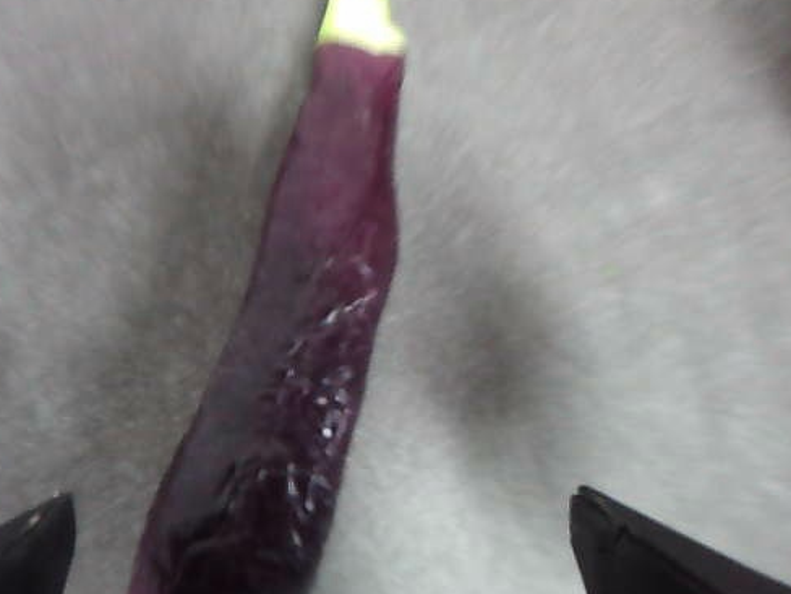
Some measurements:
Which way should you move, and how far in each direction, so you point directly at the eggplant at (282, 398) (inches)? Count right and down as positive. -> [-0.4, -0.2]
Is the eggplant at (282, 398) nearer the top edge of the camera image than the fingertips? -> yes
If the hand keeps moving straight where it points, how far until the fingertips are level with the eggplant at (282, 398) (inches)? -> 1.6
